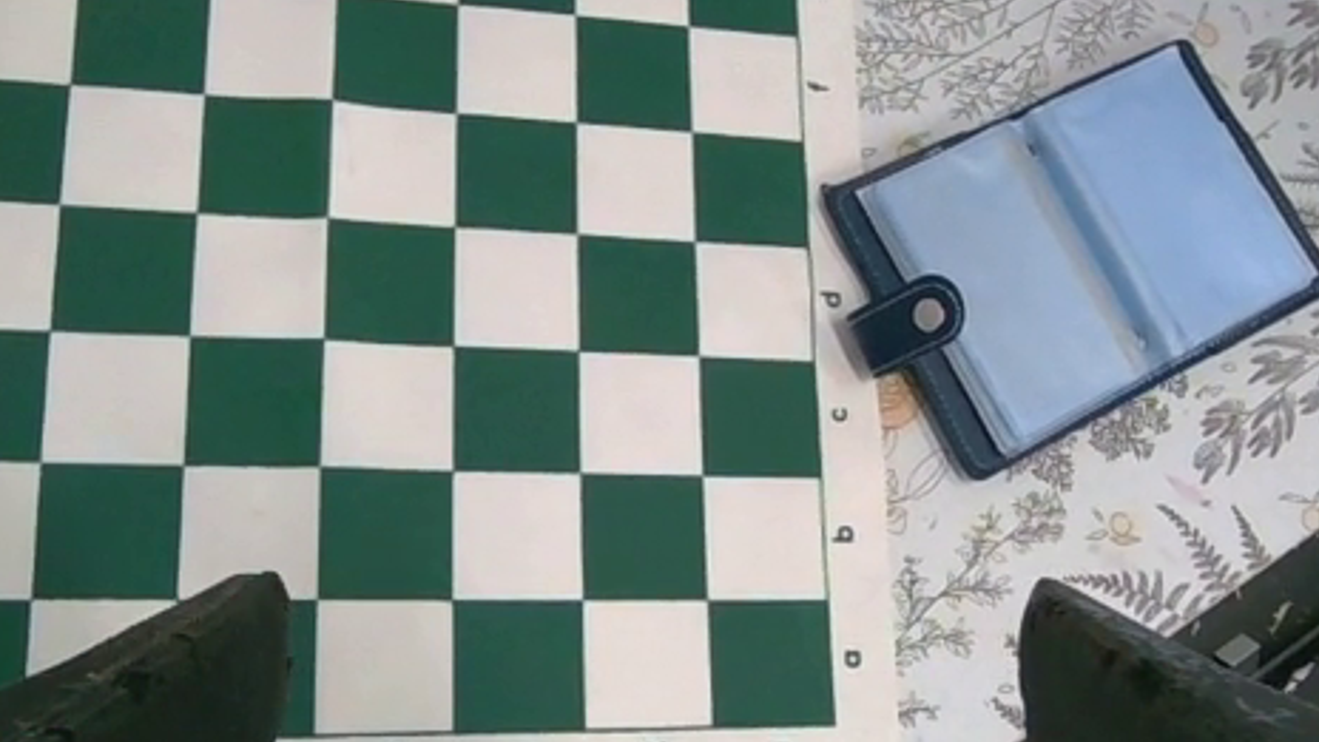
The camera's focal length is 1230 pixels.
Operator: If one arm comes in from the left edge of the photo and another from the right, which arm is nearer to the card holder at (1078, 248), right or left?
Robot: right
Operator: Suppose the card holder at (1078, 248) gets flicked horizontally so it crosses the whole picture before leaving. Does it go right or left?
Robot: left
